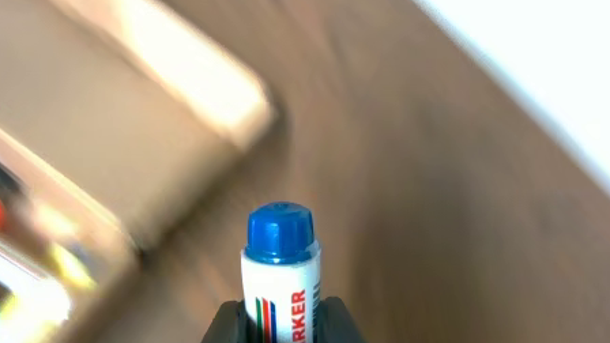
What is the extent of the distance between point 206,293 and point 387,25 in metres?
0.280

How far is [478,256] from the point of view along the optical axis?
35.5cm

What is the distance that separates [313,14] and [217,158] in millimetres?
161

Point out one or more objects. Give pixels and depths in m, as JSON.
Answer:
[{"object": "blue-capped marker", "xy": [278, 285], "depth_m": 0.074}]

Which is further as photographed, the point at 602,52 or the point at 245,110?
the point at 602,52

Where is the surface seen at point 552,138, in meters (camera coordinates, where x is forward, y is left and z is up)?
(0.423, -0.234, 0.032)

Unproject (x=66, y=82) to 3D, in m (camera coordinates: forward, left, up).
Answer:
(0.237, 0.131, 0.049)

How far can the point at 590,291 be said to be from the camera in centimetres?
37.9

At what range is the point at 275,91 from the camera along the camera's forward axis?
34.4 cm

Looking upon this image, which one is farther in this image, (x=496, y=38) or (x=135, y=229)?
(x=496, y=38)

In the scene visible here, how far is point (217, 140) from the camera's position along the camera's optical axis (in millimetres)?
308

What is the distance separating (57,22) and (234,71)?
0.121 metres

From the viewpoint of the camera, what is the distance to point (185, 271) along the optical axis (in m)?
0.281

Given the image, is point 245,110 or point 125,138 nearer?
point 125,138

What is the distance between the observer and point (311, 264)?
7.5 centimetres

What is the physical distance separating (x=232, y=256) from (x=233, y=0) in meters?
0.207

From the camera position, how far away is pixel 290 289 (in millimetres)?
74

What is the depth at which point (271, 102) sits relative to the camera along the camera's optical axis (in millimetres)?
339
